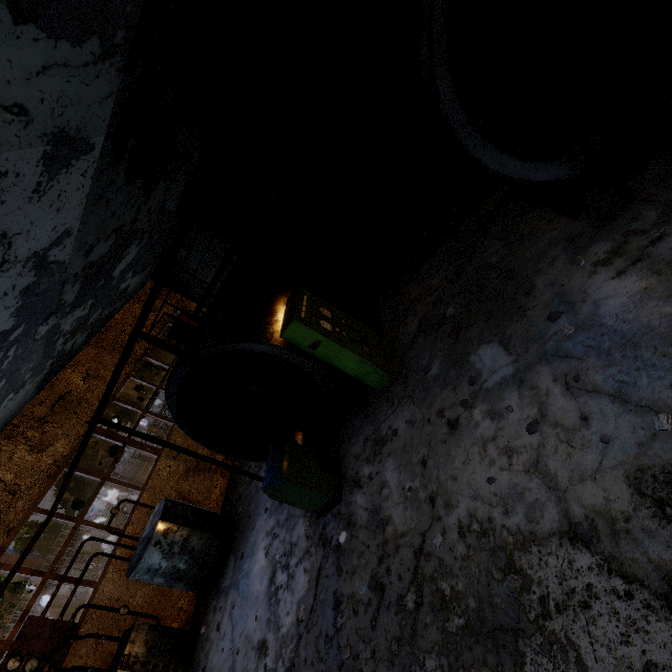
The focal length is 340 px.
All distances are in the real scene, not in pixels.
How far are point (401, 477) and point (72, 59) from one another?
25.4 feet

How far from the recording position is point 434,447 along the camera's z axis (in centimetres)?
505

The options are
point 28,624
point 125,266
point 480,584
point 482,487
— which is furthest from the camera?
point 125,266

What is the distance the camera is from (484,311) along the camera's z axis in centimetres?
558

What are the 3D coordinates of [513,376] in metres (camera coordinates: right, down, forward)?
(2.38, 0.54, 4.50)

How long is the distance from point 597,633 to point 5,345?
1056cm

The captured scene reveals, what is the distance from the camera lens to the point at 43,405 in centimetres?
1084

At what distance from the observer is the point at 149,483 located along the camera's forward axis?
11156 millimetres

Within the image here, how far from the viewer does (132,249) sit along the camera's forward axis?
1205 cm

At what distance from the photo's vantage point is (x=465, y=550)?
3900mm

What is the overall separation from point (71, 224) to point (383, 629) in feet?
30.0

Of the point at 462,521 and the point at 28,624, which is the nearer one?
the point at 462,521

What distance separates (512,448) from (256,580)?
261 inches

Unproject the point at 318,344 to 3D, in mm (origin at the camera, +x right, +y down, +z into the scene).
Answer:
(-317, 164, 6156)

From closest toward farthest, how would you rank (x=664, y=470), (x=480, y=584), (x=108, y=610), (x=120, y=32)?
(x=664, y=470), (x=480, y=584), (x=120, y=32), (x=108, y=610)

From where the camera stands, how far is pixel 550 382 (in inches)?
159

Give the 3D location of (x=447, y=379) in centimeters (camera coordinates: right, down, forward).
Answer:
(184, 72, 552)

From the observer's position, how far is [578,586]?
2.93 m

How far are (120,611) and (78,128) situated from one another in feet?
35.5

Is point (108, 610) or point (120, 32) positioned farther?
point (108, 610)

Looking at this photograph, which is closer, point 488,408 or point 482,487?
point 482,487

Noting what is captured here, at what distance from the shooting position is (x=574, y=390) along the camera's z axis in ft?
12.3

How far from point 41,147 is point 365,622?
27.2ft
